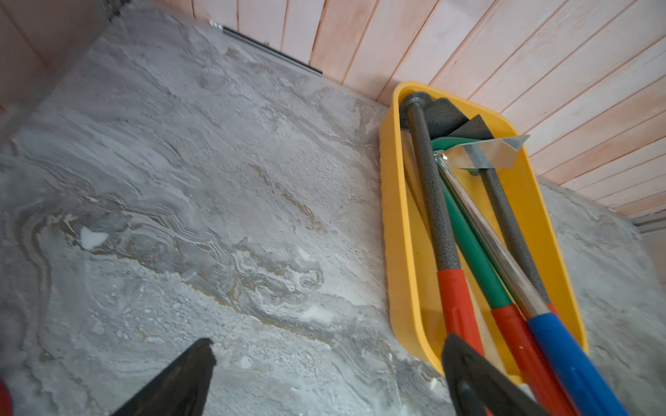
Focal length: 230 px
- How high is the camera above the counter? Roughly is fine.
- The lens's height over the counter is 265 mm.
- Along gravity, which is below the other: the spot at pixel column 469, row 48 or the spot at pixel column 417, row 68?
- Of the spot at pixel column 469, row 48 and the spot at pixel column 417, row 68, the spot at pixel column 417, row 68 is lower.
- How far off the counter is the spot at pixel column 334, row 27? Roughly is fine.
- The spot at pixel column 334, row 27 is 56 mm above the counter.
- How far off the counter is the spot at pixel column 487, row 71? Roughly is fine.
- The spot at pixel column 487, row 71 is 98 mm above the counter.
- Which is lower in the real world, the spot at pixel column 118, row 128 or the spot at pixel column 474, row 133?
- Of the spot at pixel column 118, row 128 and the spot at pixel column 474, row 133, the spot at pixel column 118, row 128 is lower.
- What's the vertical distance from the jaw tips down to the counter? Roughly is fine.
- The fingertips are 164 mm off the counter.
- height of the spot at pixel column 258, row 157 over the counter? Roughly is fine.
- Measured up from the counter, the spot at pixel column 258, row 157 is at 0 mm.
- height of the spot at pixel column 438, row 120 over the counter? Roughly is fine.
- The spot at pixel column 438, row 120 is 61 mm above the counter.
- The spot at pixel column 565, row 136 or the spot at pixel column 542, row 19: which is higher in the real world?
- The one that's higher is the spot at pixel column 542, row 19.
